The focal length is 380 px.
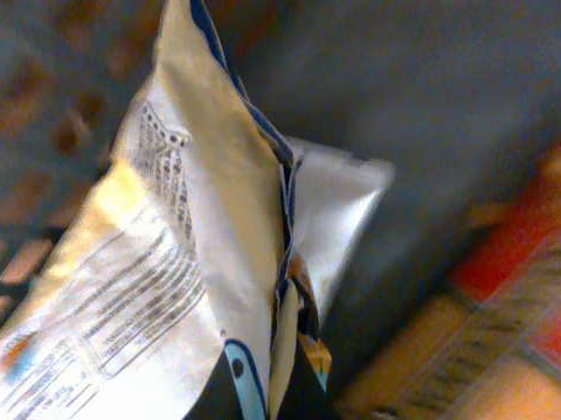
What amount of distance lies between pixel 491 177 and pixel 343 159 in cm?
6.3

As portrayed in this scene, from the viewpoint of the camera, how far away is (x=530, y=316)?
140mm

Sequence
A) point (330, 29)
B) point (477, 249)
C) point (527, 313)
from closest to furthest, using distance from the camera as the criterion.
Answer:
1. point (527, 313)
2. point (477, 249)
3. point (330, 29)

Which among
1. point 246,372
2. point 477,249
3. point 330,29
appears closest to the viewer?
point 246,372

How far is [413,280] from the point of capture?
168 mm

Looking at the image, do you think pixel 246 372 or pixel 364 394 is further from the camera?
pixel 364 394

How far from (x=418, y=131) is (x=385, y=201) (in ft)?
0.114

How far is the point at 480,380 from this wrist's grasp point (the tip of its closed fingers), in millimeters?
95

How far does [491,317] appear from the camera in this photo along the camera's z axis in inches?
5.73

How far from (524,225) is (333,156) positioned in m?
0.083

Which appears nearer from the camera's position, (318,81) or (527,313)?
(527,313)

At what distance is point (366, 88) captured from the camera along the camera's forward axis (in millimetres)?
179

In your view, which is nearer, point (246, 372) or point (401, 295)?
point (246, 372)

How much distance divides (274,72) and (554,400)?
0.175 metres

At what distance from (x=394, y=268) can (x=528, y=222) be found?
55 mm

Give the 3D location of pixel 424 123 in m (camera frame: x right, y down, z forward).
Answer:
(0.064, -0.039, 0.171)

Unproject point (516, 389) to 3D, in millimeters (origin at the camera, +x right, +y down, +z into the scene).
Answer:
(83, 63, 135)

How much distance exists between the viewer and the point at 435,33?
6.79 inches

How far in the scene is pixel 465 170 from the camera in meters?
0.166

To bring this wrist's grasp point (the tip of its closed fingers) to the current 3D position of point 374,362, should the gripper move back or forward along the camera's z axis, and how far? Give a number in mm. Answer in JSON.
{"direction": "forward", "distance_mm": 73}

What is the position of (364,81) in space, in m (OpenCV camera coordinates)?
(0.039, -0.061, 0.180)

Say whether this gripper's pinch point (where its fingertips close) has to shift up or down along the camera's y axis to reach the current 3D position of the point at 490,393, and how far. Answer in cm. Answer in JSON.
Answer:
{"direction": "down", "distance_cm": 3.3}

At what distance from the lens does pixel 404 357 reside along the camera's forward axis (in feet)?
0.523

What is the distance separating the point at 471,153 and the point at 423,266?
0.053m

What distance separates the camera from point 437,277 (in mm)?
166

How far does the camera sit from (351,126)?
0.180m

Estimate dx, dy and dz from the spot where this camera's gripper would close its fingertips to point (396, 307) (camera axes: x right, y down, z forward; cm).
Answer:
(5.5, 0.9, 7.4)
